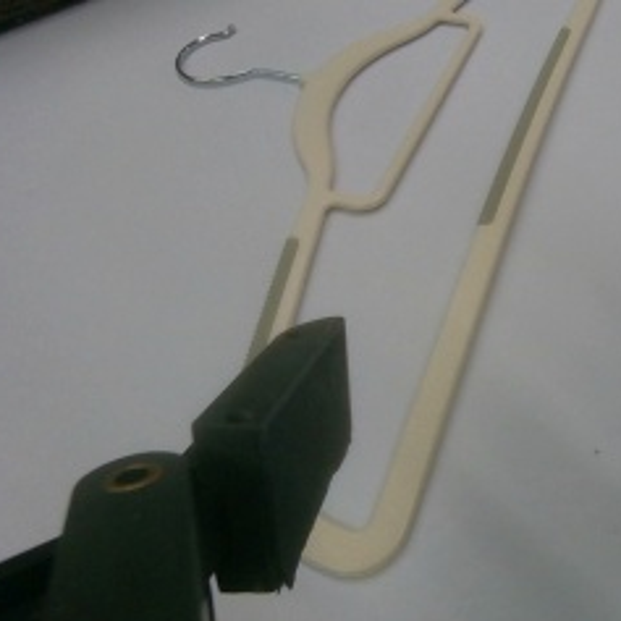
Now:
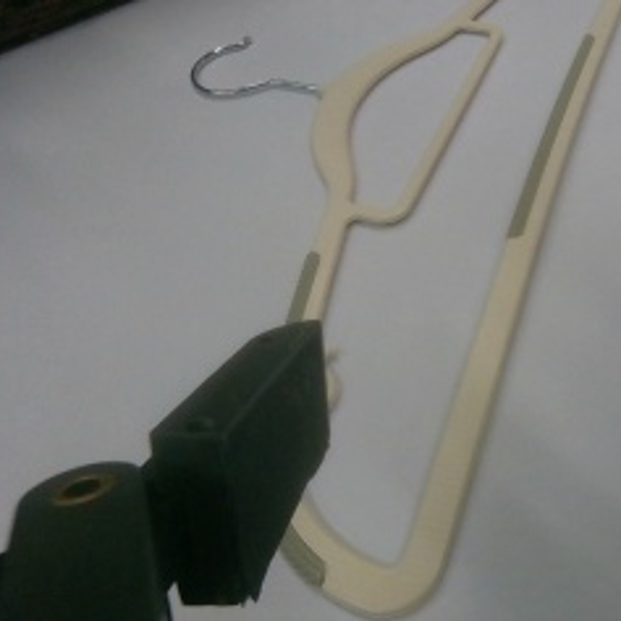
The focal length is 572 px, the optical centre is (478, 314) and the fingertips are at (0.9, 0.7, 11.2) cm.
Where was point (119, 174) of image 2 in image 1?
[105, 160]
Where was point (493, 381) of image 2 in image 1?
[460, 361]
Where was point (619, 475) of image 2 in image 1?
[580, 449]
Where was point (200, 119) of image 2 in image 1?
[185, 107]
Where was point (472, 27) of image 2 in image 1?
[453, 19]
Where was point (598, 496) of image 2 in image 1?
[559, 468]
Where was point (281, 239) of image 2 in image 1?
[261, 225]
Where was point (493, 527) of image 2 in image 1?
[457, 496]
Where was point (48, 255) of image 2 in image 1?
[36, 239]
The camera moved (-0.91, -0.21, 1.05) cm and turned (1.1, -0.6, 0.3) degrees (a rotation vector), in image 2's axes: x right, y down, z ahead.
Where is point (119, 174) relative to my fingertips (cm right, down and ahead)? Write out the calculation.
Match in image 1: (105, 160)
Lens distortion: small
Without the rotation = (105, 160) rotated by (-1.1, 0.6, -0.3) degrees = (115, 175)
Shift in x = 115 - 119 = -4 px, too small to triangulate
Depth ≈ 25.9 cm
Right of the camera ≈ -16.4 cm
Down from the camera ≈ -6.4 cm
Offset = (right, down, depth) - fingertips = (-16.4, -6.4, 25.9) - (0.9, 0.7, 11.2) = (-17.3, -7.1, 14.7) cm
Would closing now pinch that exact spot? no
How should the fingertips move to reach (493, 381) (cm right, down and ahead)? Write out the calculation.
Match in image 1: (460, 361)
Lens distortion: small
Without the rotation = (460, 361) rotated by (-1.1, 0.6, -0.3) degrees = (466, 372)
Shift in x = 466 - 493 = -27 px
Pixels from centre = 466 - 478 = -12 px
Depth = (focal length × move right - pixels from centre × move ahead) / shift = (572 × (-0.91) - (-12) × 1.05) / (-27) = (-520.52 - (-12.6)) / (-27) = -507.92 / (-27) = 18.8 cm
Right of the camera = (x - centre x) × depth / focal length = (493 - 478) × 18.8 / 572 = 0.5 cm
Down from the camera = (y - centre y) × depth / focal length = (381 - 314) × 18.8 / 572 = 2.2 cm
Offset = (right, down, depth) - fingertips = (0.5, 2.2, 18.8) - (0.9, 0.7, 11.2) = (-0.4, 1.5, 7.6) cm
Would closing now pinch that exact spot? no
